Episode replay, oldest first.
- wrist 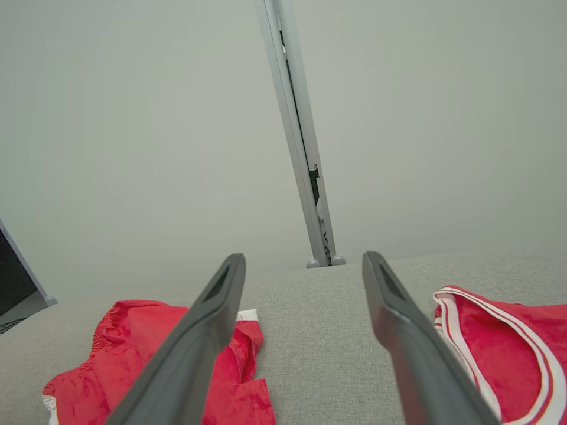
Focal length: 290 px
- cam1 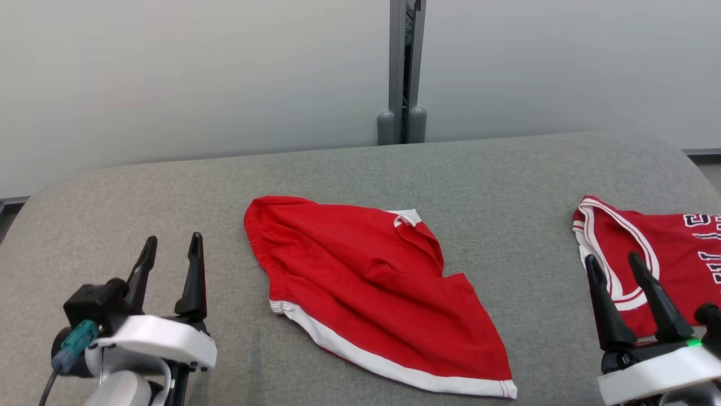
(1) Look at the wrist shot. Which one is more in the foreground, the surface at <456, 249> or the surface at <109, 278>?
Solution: The surface at <456, 249>.
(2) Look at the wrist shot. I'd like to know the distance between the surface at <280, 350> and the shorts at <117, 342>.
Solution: 233 millimetres.
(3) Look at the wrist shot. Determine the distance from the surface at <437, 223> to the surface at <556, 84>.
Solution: 367 millimetres.
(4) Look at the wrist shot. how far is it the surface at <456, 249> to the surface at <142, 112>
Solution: 863 millimetres.
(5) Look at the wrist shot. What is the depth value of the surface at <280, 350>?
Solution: 318 millimetres.
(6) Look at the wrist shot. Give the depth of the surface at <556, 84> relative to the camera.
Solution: 562 millimetres.
